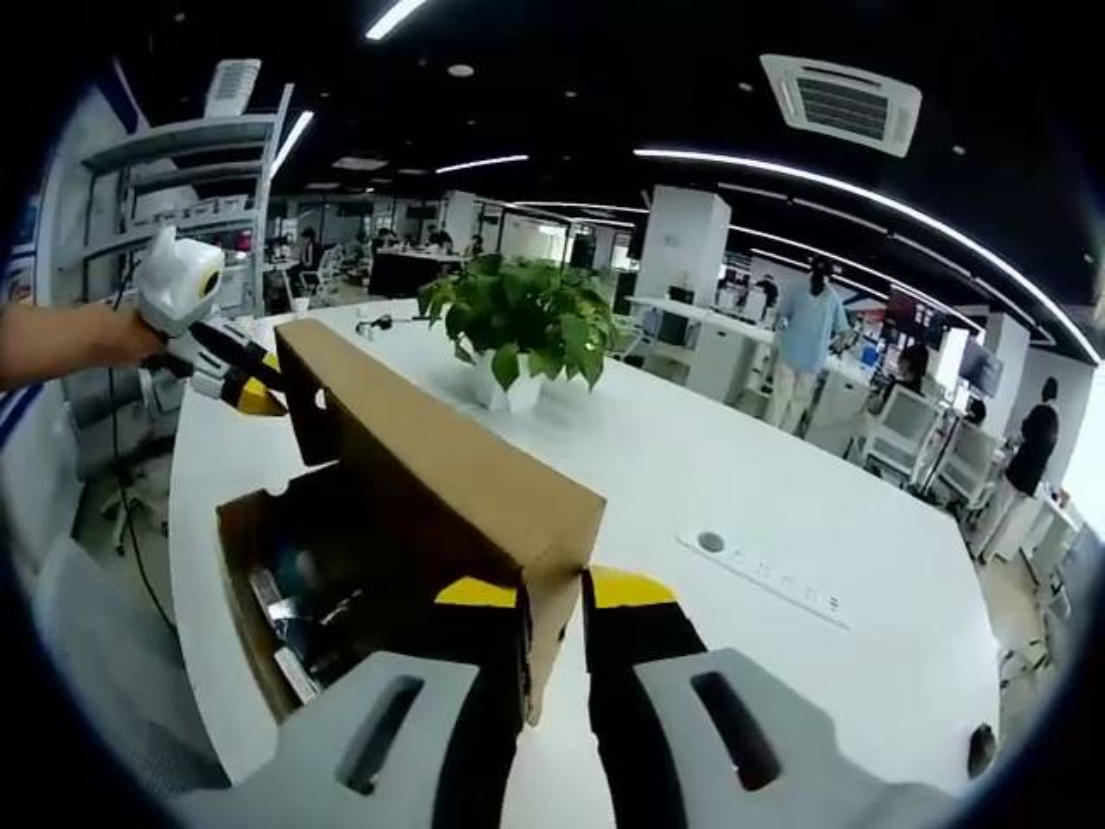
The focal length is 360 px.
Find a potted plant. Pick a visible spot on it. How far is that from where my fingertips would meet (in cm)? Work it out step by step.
Where the fingertips would meet: pixel (584, 557), depth ~ 12.8 cm
Potted plant: pixel (527, 323), depth ~ 59.1 cm
Ahead = object depth - fingertip depth = 59.1 - 12.8 = 46.3 cm
Right of the fingertips ~ -5.6 cm
Down from the fingertips ~ -19.6 cm
Distance = sqrt(ahead**2 + right**2 + down**2) = sqrt(46.3**2 + (-5.6)**2 + (-19.6)**2) = 50.6 cm
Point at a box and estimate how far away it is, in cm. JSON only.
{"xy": [373, 527], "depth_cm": 30.3}
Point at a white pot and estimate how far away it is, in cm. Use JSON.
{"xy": [524, 392], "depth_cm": 70.3}
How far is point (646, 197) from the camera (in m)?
5.247
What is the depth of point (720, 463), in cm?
64.3
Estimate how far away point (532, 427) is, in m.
0.666
